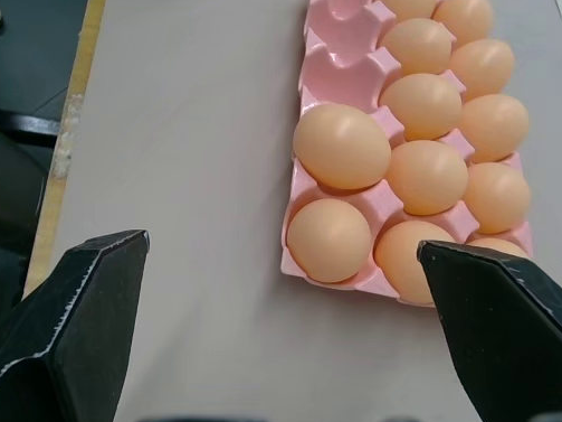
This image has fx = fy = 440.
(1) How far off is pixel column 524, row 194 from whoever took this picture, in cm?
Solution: 23.6
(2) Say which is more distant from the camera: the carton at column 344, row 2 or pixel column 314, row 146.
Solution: carton at column 344, row 2
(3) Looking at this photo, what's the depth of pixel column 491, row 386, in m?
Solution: 0.079
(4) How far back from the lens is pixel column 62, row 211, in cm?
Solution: 20.4
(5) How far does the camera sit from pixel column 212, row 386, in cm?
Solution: 19.0
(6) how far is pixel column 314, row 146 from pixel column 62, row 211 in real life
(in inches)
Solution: 4.9
